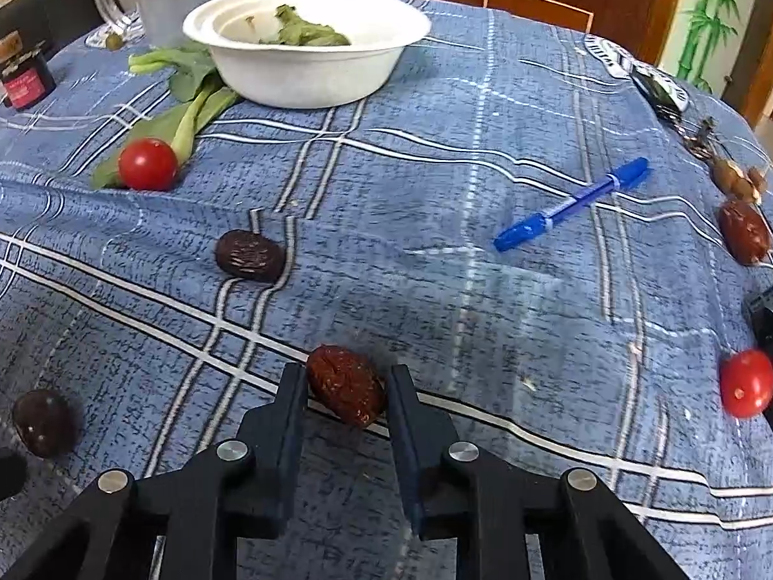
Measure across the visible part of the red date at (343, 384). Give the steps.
Actual span ≈ 1.9 cm
Edge pixels: (326, 406), (365, 359)
Span in pixels = √((365 − 326)² + (406 − 359)²) = 61 px
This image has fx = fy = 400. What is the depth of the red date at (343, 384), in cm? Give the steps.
Distance from the camera = focal length × actual span ÷ span in pixels = 400 × 1.9 ÷ 61 = 12.5 cm
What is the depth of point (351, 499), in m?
0.106
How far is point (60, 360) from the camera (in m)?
0.136
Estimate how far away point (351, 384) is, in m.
0.117
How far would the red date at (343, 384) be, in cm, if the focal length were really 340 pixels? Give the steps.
Distance from the camera = focal length × actual span ÷ span in pixels = 340 × 1.9 ÷ 61 = 10.6 cm
